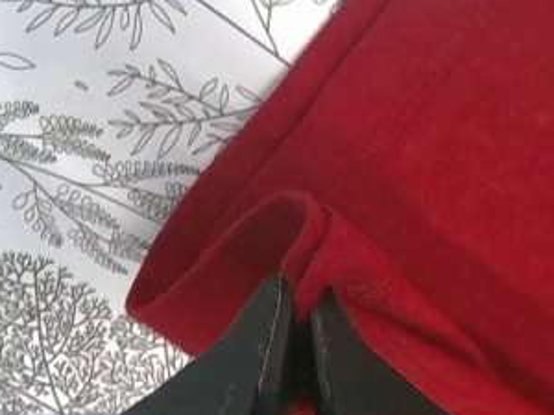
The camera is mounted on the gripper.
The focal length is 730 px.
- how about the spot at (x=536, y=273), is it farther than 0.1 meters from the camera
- Yes
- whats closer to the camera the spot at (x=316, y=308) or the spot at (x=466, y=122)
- The spot at (x=316, y=308) is closest.
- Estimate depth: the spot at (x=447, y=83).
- 0.176 meters, roughly.
